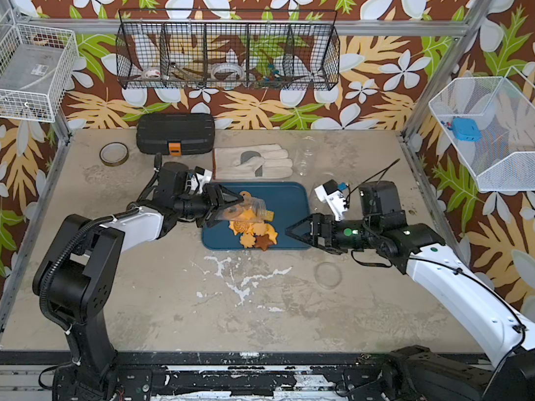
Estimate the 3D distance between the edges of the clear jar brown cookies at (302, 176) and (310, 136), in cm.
14.1
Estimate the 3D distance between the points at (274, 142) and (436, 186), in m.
0.53
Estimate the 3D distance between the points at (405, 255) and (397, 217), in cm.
9.1
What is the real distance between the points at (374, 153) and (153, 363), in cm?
91.9
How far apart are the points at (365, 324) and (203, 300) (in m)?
0.39
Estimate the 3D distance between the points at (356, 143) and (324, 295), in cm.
55.7
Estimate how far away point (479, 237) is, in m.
0.93
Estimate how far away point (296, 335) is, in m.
0.83
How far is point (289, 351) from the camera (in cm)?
81.1
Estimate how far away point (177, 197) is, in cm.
81.4
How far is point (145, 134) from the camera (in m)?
1.15
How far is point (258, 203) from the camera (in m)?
0.90
